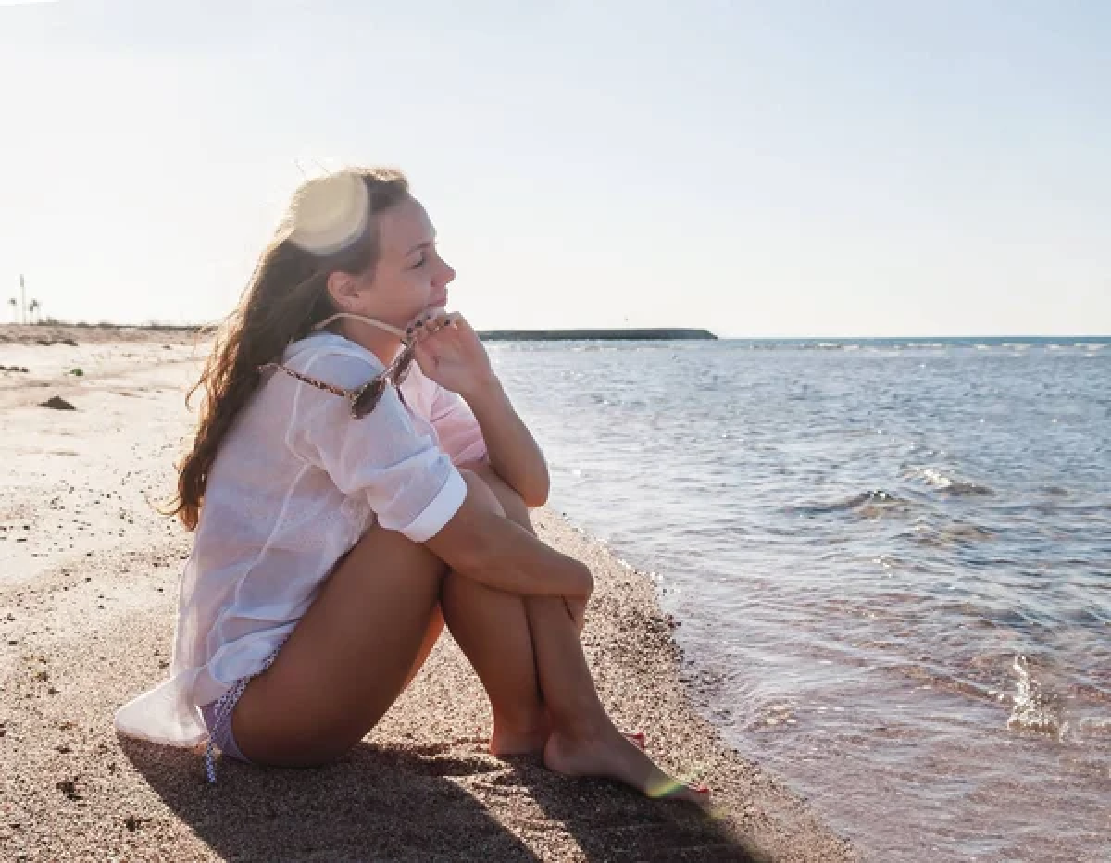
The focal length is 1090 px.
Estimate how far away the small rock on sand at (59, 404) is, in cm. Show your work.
Edges: (39, 404), (76, 408)
Real size ≈ 39.4 cm
Size in the image = √((76 − 39)² + (408 − 404)²) = 37 px
Depth = focal length × real size / size in the image = 1090 × 39.4 / 37 = 1160.7 cm
